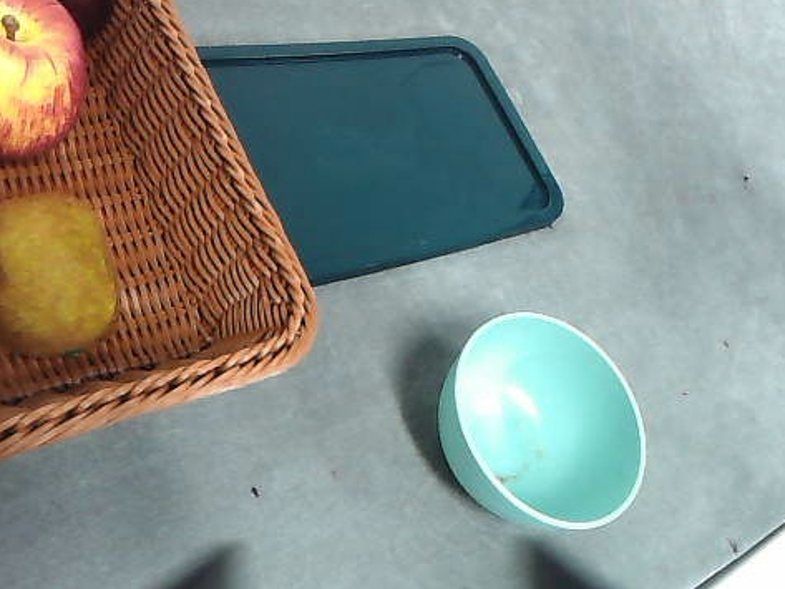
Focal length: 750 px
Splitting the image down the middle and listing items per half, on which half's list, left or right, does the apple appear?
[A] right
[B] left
B
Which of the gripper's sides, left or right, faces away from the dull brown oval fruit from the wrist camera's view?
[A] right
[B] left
A
